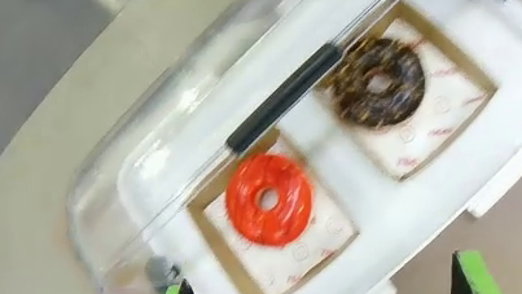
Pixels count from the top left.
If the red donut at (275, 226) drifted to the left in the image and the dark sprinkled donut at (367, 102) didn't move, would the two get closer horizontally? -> no
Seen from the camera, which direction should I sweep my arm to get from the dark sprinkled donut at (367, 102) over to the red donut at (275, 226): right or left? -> left
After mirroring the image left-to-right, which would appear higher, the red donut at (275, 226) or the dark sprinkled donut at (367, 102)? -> the dark sprinkled donut
